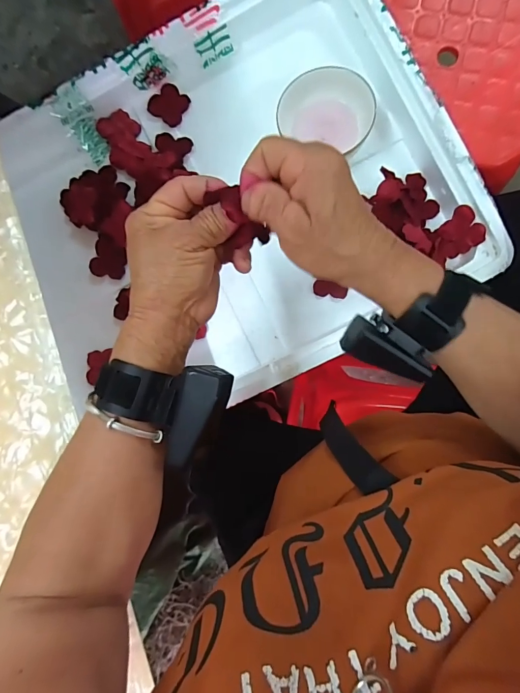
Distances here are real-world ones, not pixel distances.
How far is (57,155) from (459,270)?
53.4 centimetres

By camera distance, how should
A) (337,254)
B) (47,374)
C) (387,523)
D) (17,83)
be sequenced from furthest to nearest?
(17,83) > (47,374) > (337,254) > (387,523)

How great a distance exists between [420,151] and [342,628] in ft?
1.657

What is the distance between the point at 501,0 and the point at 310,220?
547 mm

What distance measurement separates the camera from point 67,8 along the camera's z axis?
107.4cm

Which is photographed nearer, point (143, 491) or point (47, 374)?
point (143, 491)

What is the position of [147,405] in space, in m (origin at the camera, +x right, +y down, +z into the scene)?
(-0.077, 0.040, 0.250)

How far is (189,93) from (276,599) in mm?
570

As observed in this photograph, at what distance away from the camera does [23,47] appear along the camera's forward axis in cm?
108.5

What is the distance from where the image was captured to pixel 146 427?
0.254 m

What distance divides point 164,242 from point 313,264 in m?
0.100

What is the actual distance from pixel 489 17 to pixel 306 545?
2.219 ft

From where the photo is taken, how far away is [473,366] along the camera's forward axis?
238mm

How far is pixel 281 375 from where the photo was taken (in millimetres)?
431

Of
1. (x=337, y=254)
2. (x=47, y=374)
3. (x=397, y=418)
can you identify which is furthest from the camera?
(x=397, y=418)

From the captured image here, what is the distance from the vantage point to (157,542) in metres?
0.717

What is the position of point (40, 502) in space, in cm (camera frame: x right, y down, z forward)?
(-14.6, 10.4, 24.3)

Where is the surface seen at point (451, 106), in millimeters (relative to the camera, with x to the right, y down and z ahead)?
(258, -325, 493)

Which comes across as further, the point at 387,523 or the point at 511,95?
the point at 511,95

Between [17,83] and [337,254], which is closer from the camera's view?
[337,254]

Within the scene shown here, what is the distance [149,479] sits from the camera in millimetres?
255

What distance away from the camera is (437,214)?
0.463 meters

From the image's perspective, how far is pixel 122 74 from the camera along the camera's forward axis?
18.16 inches
